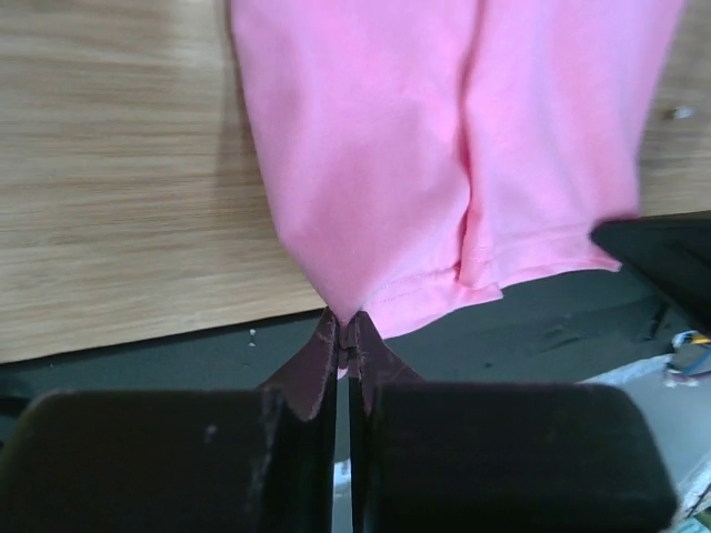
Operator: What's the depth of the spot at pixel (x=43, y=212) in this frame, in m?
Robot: about 0.137 m
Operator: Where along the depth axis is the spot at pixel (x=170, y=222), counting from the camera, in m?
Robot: about 0.155 m
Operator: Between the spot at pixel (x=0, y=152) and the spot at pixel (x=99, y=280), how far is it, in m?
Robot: about 0.049 m
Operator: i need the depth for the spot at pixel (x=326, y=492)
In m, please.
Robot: about 0.067 m
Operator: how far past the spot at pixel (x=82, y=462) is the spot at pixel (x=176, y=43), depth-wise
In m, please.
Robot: about 0.102 m
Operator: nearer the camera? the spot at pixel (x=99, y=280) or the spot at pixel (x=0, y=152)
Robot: the spot at pixel (x=0, y=152)
